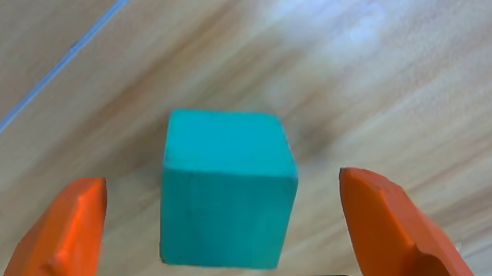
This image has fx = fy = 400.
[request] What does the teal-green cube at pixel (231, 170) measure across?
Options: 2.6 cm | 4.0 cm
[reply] 4.0 cm
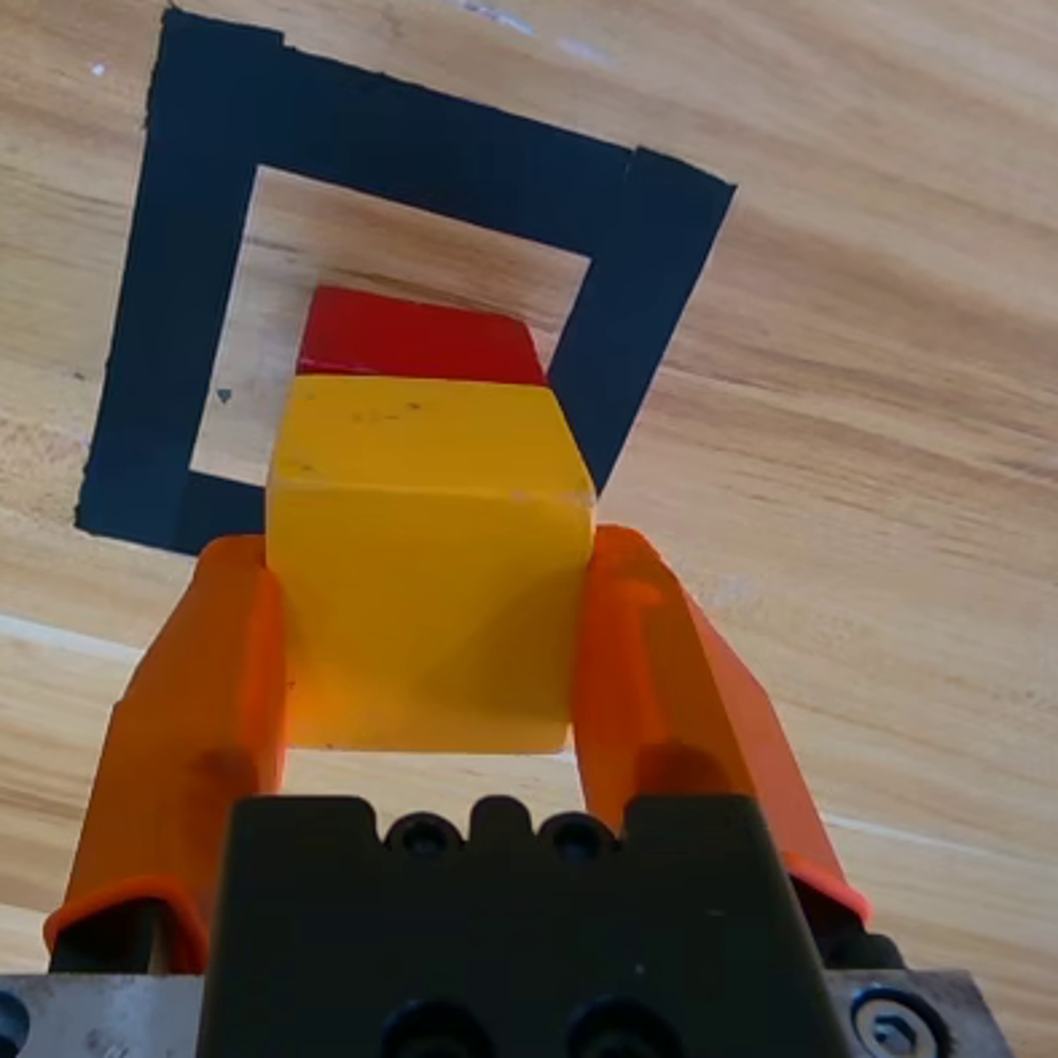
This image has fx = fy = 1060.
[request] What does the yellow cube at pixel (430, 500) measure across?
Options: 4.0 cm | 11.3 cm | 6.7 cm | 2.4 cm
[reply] 4.0 cm
